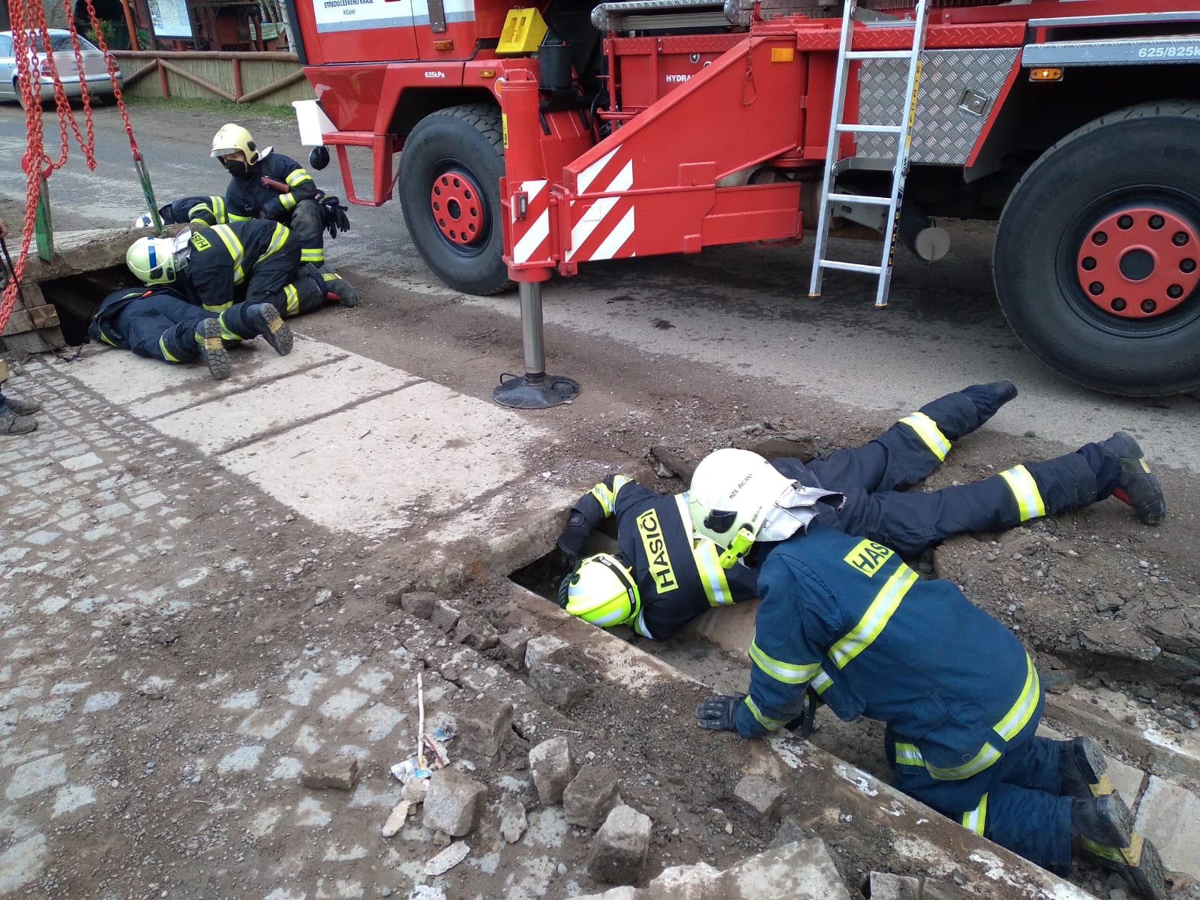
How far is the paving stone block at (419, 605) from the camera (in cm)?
301.6
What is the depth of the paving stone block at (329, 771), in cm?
230.9
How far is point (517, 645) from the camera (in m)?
2.814
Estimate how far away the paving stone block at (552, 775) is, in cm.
221.1
